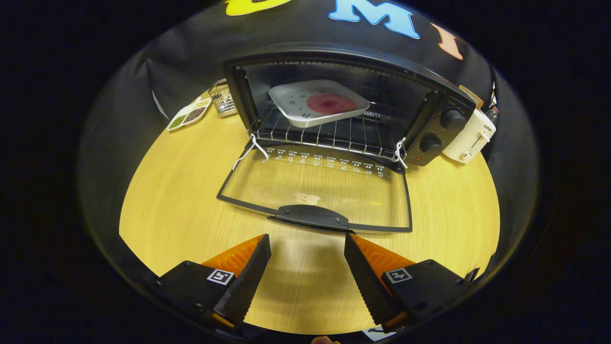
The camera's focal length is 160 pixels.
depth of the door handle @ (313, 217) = 165 millimetres
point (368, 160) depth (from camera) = 263 millimetres
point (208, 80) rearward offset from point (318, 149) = 160 millimetres
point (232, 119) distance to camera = 327 millimetres
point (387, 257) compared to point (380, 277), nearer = Point (380, 277)
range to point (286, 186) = 234 millimetres
